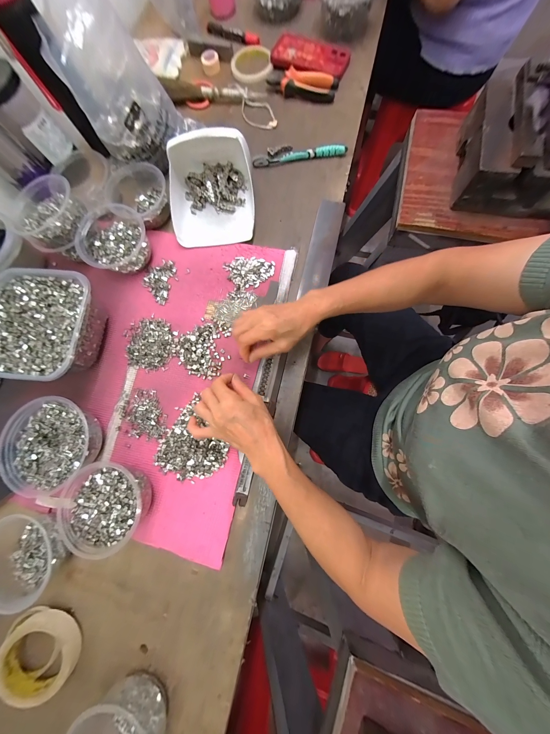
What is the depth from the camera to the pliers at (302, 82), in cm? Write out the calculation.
Edges: (266, 78), (335, 91)
True size across the line of sight: about 15.2 cm
Apparent size = sqrt((335 - 266)^2 + (91 - 78)^2) = 70 px
Focal length: about 230 px
Distance = focal length * true size / apparent size = 230 * 15.2 / 70 = 49.9 cm
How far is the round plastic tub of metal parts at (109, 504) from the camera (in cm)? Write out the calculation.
Edges: (103, 461), (103, 558)
True size across the line of sight: about 14.2 cm
Apparent size = 558 - 461 = 97 px
Distance = focal length * true size / apparent size = 230 * 14.2 / 97 = 33.7 cm
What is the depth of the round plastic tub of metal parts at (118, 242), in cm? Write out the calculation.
Edges: (75, 242), (149, 242)
True size across the line of sight: about 13.5 cm
Apparent size = 149 - 75 = 74 px
Distance = focal length * true size / apparent size = 230 * 13.5 / 74 = 42.0 cm
